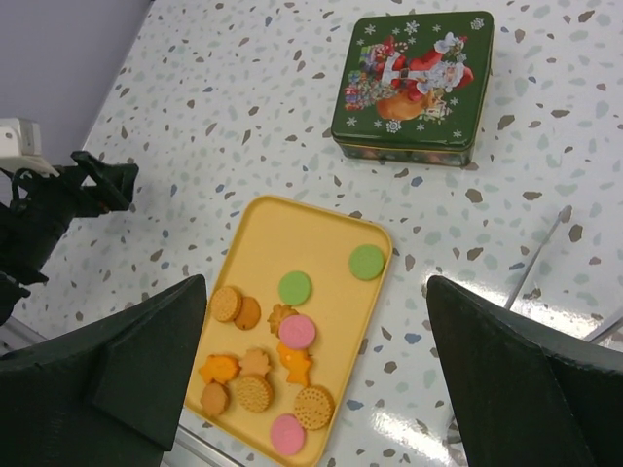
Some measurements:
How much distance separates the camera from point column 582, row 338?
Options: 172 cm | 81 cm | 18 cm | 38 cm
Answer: 38 cm
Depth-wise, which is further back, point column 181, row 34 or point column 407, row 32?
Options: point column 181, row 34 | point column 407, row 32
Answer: point column 181, row 34
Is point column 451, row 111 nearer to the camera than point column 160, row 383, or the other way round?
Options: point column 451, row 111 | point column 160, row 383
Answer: point column 160, row 383
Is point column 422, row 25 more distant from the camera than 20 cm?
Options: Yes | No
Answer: Yes
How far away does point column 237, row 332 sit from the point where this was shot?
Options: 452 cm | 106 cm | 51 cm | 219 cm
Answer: 51 cm
